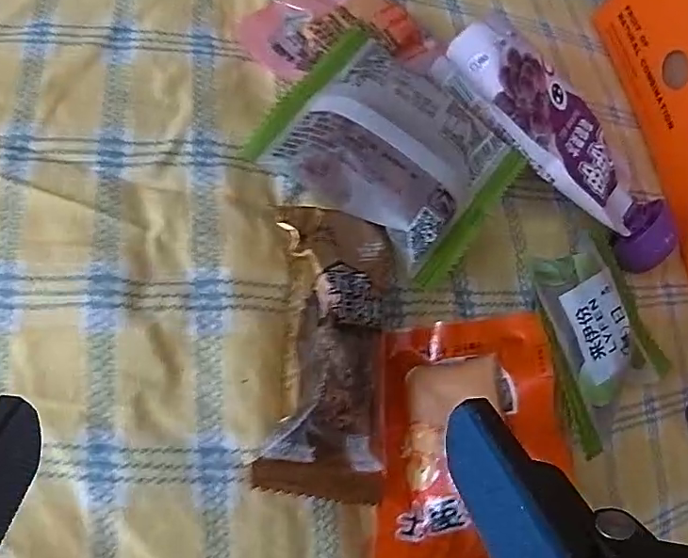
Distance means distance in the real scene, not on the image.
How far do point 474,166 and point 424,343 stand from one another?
0.196ft

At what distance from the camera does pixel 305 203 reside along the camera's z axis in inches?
7.13

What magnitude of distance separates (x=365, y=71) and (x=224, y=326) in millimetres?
94

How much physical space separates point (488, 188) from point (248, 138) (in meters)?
0.080

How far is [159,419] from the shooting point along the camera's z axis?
0.144 metres

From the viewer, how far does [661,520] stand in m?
0.195

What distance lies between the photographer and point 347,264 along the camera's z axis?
0.526 feet

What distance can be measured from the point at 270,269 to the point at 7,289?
75 millimetres

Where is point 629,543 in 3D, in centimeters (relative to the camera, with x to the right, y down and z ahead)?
(4.5, 4.0, 7.4)

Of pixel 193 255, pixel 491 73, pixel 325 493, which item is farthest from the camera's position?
pixel 491 73

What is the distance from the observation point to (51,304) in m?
0.142

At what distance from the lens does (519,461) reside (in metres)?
0.096

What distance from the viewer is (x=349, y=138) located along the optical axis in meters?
0.171

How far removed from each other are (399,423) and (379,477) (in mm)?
20

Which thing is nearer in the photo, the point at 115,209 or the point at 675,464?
the point at 115,209

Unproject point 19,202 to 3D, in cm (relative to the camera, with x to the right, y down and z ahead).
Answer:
(-9.2, -2.1, 14.7)

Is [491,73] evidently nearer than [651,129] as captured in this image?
Yes

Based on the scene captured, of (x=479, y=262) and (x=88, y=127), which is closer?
(x=88, y=127)

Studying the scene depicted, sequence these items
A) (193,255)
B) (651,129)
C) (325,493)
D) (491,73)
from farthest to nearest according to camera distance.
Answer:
(651,129), (491,73), (193,255), (325,493)

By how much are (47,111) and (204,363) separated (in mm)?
93

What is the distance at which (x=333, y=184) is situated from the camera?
0.568ft

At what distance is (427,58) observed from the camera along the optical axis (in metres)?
0.214

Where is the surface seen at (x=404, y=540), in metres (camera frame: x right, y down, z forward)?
(0.019, 0.071, 0.147)
